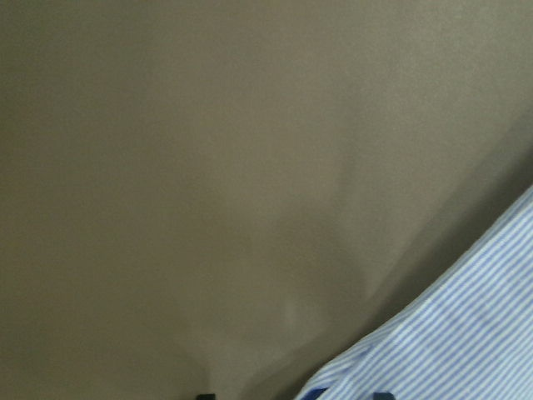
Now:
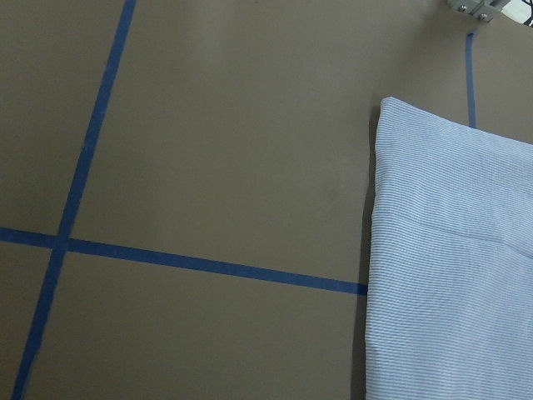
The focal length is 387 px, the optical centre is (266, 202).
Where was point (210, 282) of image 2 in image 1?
out of view
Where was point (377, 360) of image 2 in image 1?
out of view
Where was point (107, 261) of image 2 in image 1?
out of view
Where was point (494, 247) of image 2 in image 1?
out of view
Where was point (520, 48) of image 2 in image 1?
out of view
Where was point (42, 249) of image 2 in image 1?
out of view
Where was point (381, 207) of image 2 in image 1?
out of view
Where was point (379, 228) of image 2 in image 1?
out of view
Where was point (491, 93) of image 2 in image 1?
out of view
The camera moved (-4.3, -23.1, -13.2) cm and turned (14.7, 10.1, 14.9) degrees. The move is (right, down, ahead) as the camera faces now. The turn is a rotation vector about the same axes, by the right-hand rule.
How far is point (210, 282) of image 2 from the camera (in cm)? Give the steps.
In image 1: out of view, so can't triangulate
Depth by eye: about 31.6 cm
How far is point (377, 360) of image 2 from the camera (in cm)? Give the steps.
In image 1: out of view, so can't triangulate
Depth by eye: about 33.1 cm
